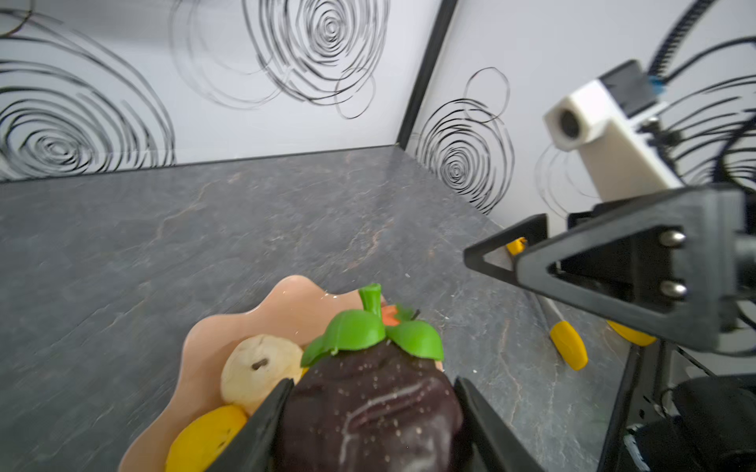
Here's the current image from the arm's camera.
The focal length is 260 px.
[request] Toward which side of the frame must the lemon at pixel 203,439 be moved to get to the dark leafy fruit at pixel 415,336? Say left or right.
[reply] Right
[request] Going by the photo, to move the lemon to where the rough dark fruit at pixel 371,410 is, would you go right or left?
[reply] Right
[request] To get to the dark leafy fruit at pixel 415,336, does the rough dark fruit at pixel 371,410 need to travel up or down in the frame?
[reply] Up
[request] To get the lemon onto the dark leafy fruit at pixel 415,336, is the required image direction down or up?
[reply] Up
[request] Is the dark leafy fruit at pixel 415,336 narrow enough for a parallel gripper with a 2.6 cm stroke?
[reply] Yep
[request] To reach where the rough dark fruit at pixel 371,410 sits, must the lemon move closer to the camera or farther from the camera?
[reply] Closer
